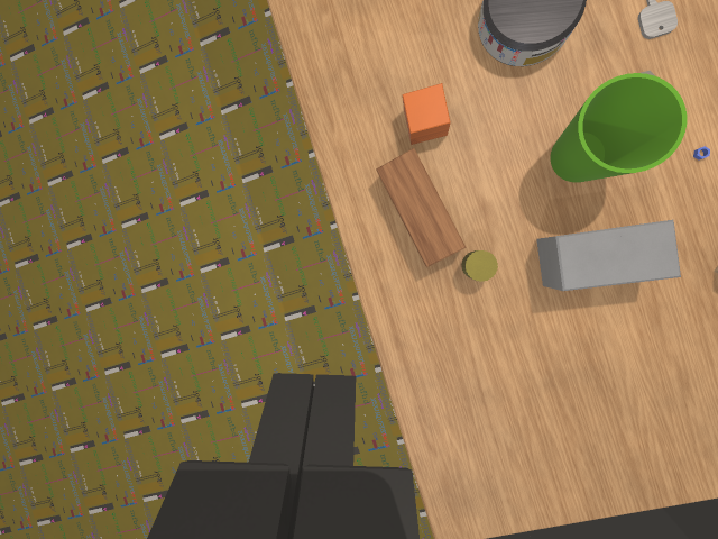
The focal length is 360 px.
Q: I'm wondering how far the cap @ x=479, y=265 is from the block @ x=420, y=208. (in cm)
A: 7.5
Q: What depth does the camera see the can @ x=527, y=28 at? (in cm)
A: 31.4
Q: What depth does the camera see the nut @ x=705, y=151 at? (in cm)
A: 32.5
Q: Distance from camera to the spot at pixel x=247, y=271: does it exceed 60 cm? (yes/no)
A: Yes
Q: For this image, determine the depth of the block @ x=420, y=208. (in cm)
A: 33.6
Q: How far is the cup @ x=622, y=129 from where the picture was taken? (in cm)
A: 30.8
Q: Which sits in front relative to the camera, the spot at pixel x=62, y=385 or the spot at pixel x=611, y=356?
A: spot at pixel x=611, y=356
